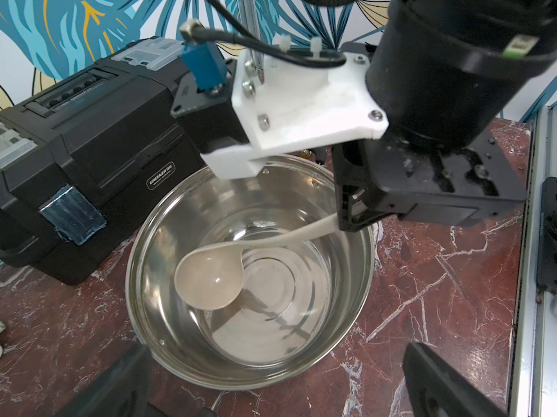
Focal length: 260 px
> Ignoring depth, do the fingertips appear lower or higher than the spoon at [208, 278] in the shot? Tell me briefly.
In the shot, the fingertips appear lower than the spoon at [208, 278].
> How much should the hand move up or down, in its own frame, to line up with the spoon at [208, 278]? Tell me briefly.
Move the gripper 14.0 cm down.
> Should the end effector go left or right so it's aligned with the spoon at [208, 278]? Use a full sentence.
Aligning the TCP with the spoon at [208, 278] requires a shift to the left.
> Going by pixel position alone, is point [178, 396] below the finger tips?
Yes.
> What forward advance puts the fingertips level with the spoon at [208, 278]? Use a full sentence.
Only counting the approach direction, the spoon at [208, 278] is forward of the fingertip plane by 19.5 cm.
